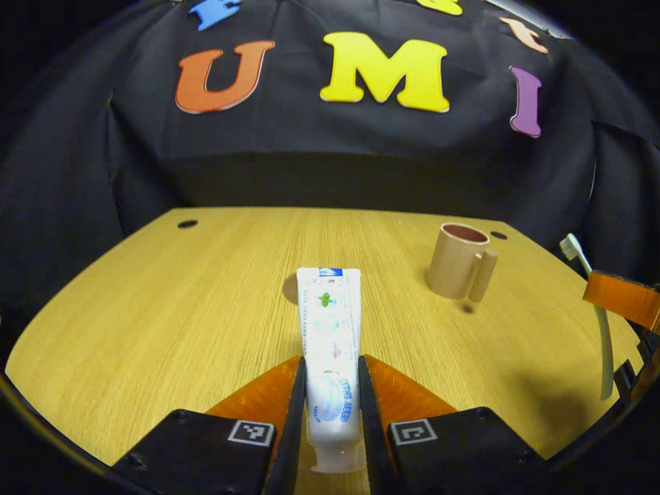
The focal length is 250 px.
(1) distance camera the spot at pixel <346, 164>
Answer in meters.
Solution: 0.612
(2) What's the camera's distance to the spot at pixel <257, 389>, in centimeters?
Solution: 9.7
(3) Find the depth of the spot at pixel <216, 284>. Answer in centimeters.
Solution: 34.0
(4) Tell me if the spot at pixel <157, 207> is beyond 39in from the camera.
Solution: nope
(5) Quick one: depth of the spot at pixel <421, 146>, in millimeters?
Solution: 581
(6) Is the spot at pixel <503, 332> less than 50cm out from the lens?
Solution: yep
